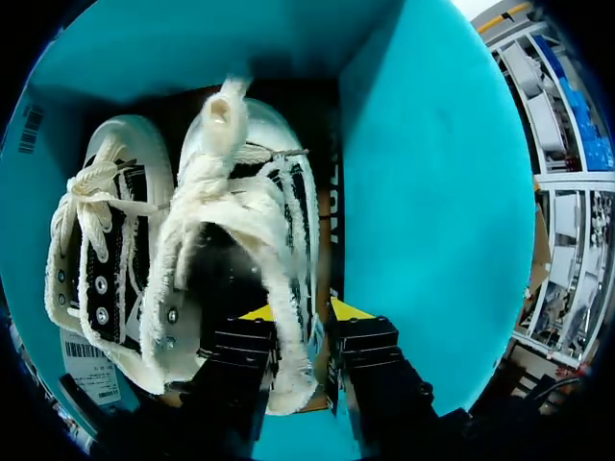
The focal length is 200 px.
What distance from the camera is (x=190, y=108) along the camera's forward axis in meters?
0.145

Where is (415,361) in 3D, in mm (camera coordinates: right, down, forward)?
(54, 68, 76)

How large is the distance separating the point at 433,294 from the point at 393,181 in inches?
2.31

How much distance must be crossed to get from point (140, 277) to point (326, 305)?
0.522ft

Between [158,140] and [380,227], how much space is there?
0.180 m

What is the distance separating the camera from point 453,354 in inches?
2.19

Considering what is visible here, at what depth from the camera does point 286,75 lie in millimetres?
151

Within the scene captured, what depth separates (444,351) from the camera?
0.199 feet

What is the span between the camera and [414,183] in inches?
3.23

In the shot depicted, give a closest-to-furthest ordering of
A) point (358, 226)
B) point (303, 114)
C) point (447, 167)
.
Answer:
point (447, 167)
point (358, 226)
point (303, 114)

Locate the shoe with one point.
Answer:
[241,206]

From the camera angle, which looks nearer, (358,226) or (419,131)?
(419,131)

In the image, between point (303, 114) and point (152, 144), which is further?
point (303, 114)

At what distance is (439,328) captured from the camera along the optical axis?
0.217 feet

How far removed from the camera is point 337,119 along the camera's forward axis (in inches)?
5.89

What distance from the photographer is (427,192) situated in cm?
7.5

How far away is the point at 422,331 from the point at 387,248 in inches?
1.92

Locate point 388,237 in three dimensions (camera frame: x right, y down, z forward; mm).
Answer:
(43, 5, 103)
